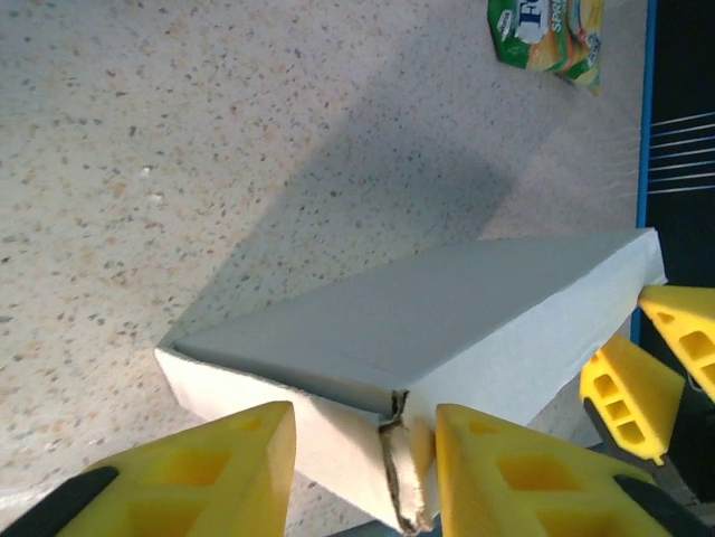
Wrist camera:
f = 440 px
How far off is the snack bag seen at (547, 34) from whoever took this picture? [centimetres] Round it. 36 centimetres from the camera.
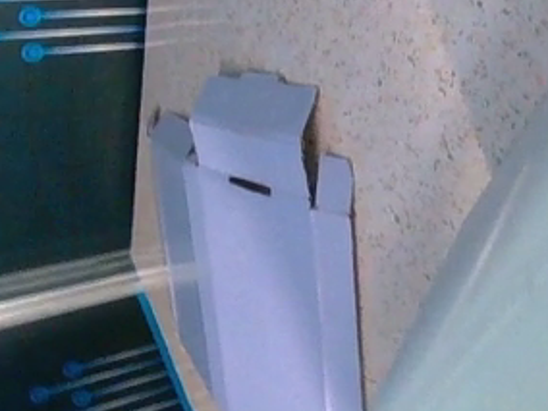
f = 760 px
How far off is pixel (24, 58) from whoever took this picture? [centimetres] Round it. 67 centimetres from the camera.
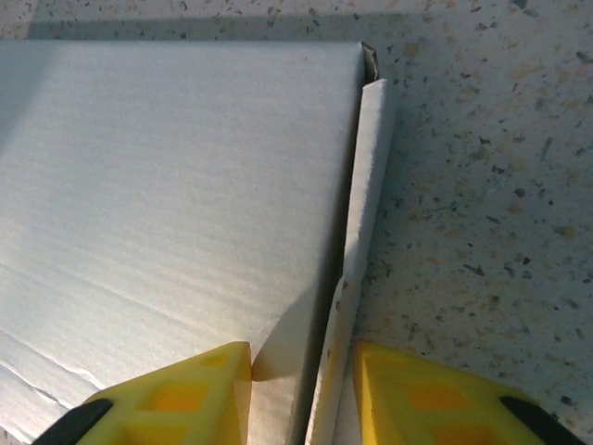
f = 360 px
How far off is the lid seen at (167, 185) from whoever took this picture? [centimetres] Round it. 12 centimetres from the camera.
